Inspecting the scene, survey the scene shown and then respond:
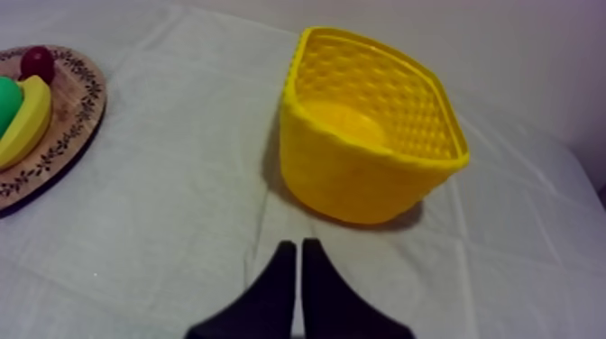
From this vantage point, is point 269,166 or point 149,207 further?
point 269,166

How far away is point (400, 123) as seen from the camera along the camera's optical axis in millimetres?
428

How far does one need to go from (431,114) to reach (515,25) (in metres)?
0.36

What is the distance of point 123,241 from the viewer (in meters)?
0.26

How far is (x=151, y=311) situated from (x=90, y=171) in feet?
0.51

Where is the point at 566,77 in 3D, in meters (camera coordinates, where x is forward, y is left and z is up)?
(0.592, -0.548, 0.203)

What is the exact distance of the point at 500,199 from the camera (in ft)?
1.48

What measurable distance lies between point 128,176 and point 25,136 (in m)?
0.12

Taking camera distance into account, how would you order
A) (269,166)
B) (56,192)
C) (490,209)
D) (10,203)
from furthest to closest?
(490,209)
(269,166)
(56,192)
(10,203)

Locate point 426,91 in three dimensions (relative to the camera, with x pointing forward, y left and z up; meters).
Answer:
(0.401, -0.138, 0.096)

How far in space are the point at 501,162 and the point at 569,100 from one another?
12.53 inches

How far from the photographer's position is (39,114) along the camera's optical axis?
0.924 ft

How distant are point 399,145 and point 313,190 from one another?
6.29 inches

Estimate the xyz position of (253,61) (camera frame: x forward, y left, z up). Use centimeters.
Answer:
(49.7, 8.7, 16.2)

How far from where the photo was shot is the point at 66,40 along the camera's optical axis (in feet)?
1.35

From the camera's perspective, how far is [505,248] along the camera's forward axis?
1.266 ft

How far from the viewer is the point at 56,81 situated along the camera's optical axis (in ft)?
1.13

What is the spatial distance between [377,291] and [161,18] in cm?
53.0

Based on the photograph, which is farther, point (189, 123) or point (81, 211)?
point (189, 123)

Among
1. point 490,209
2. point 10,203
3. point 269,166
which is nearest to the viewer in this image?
point 10,203

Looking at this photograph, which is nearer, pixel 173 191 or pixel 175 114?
pixel 173 191

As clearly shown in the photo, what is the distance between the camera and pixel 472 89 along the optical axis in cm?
64.3

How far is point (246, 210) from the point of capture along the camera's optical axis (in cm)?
32.0
